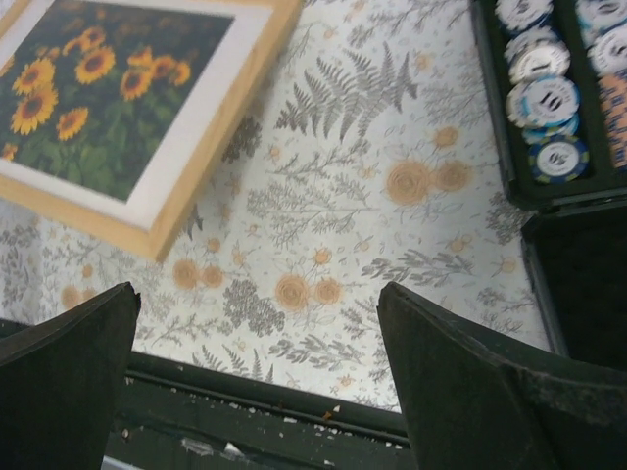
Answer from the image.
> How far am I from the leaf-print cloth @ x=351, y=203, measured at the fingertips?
0.325 m
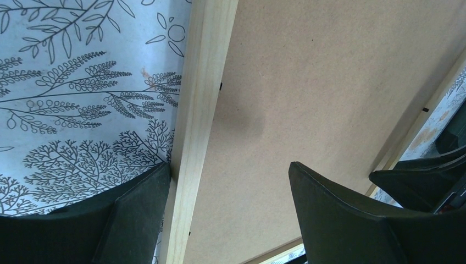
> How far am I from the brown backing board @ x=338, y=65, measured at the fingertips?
0.107 m
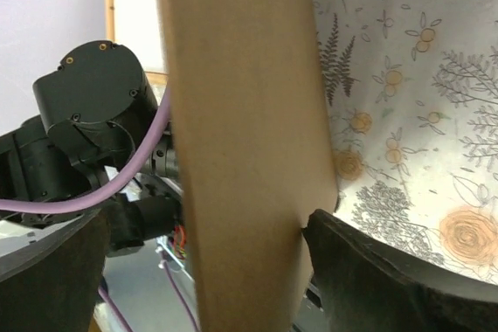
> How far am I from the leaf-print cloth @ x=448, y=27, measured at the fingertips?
0.226 m
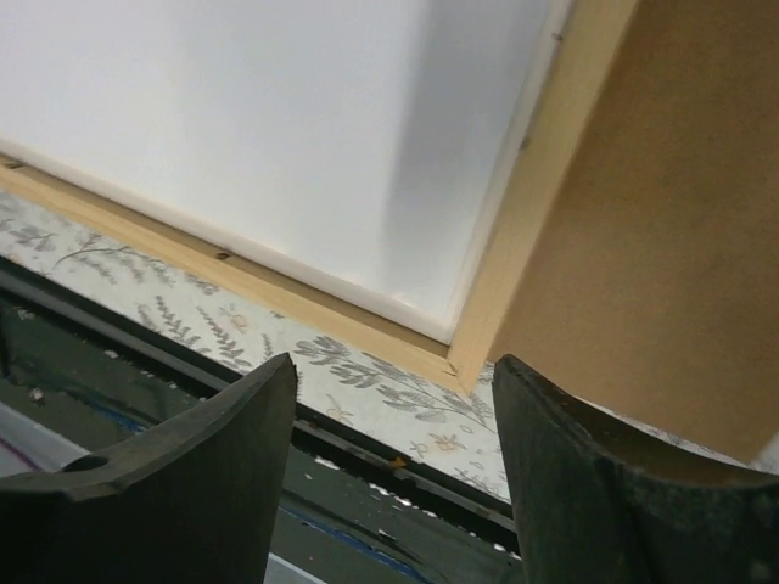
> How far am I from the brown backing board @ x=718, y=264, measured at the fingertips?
0.122 m
